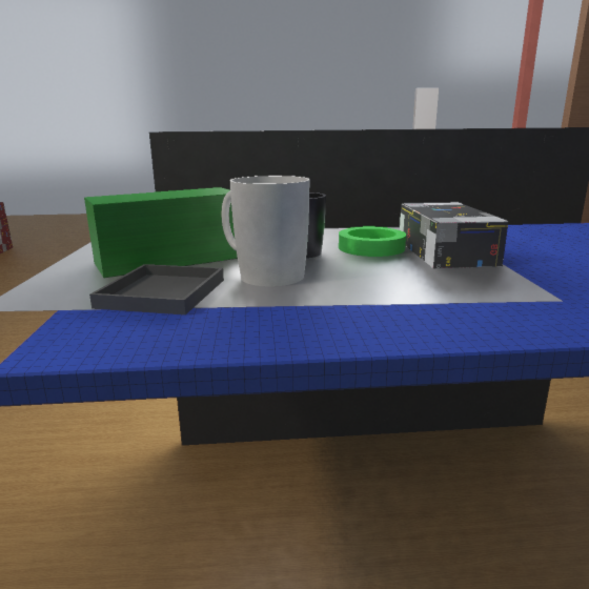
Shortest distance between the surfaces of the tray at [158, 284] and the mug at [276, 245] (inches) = 0.8 in
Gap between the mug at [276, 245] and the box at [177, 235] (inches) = 0.9 in
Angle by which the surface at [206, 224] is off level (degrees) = 90°
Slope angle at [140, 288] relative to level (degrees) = 0°
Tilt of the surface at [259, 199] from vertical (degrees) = 1°
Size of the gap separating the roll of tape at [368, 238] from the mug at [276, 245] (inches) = 4.5 in
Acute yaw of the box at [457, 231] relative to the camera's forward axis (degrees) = 4°
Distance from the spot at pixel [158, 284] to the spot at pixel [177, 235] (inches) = 3.9 in
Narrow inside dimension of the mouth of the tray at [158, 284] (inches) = 3.9 in
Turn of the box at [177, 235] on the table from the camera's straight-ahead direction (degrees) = 61°
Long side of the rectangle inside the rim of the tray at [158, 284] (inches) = 4.4 in
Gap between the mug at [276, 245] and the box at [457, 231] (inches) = 6.7 in
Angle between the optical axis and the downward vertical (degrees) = 71°
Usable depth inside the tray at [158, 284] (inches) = 0.5 in
